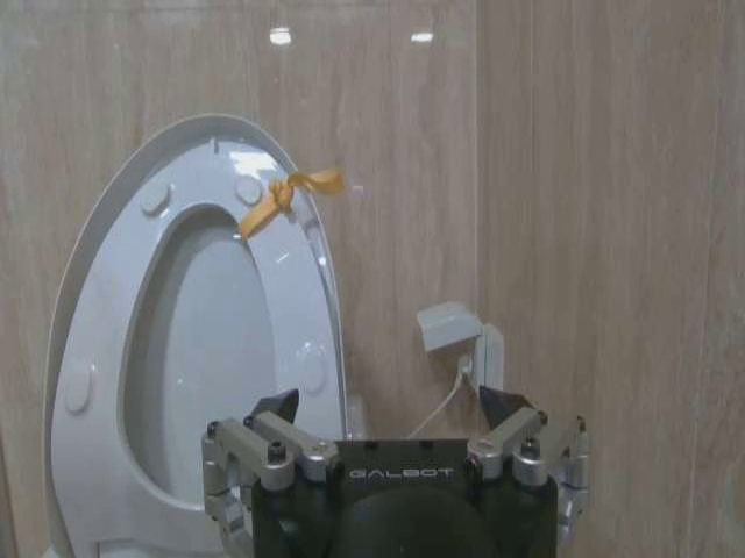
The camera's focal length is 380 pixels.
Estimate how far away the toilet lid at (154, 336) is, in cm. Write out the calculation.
True size ≈ 39.1 cm
Edge pixels: (50, 336), (340, 336)
Apparent size = 340 − 50 = 290 px
Depth = focal length × true size ÷ apparent size = 380 × 39.1 ÷ 290 = 51.2 cm
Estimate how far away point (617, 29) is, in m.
0.37
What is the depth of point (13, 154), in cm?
74.4
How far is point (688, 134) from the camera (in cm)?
29.4
